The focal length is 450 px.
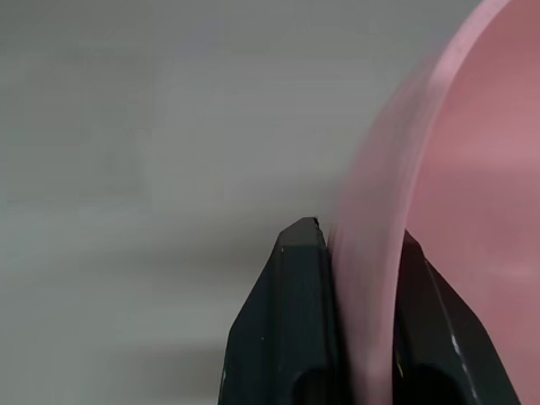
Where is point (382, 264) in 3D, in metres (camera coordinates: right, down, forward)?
(0.015, 0.008, 0.060)

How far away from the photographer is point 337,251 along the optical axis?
0.237 feet

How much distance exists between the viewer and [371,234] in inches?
2.46

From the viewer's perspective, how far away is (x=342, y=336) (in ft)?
0.215

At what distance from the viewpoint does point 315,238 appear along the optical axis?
78 mm

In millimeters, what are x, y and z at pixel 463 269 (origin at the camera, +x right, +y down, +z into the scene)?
(57, 20, 129)

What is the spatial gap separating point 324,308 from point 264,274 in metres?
0.014

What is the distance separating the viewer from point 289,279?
6.8cm

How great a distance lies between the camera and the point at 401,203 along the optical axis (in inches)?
2.34

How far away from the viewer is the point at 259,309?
0.068 m

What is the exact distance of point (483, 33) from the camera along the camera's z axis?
0.225 feet

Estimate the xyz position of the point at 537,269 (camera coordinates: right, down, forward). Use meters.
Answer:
(0.083, 0.021, 0.135)

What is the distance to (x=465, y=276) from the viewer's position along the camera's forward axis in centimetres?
12.9

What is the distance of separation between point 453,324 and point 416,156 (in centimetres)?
2.4
